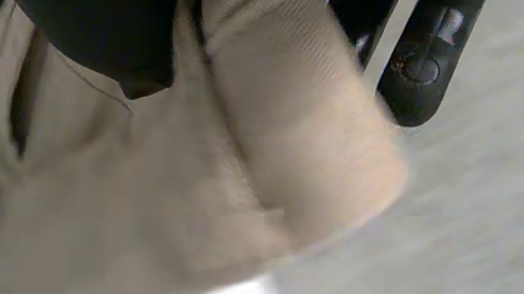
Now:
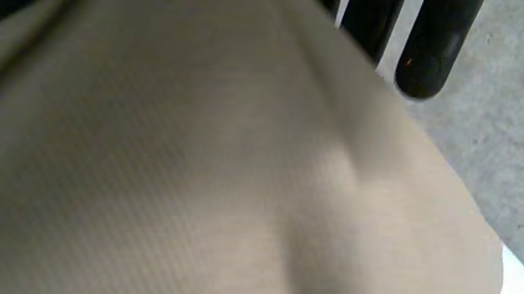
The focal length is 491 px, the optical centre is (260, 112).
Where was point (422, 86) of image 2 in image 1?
on the gripper
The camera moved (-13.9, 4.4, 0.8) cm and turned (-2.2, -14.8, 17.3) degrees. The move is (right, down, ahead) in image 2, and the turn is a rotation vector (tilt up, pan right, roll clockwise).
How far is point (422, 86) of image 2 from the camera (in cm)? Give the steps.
Same point in image 1: it moves with the camera, so can't triangulate
Estimated depth: about 11.9 cm
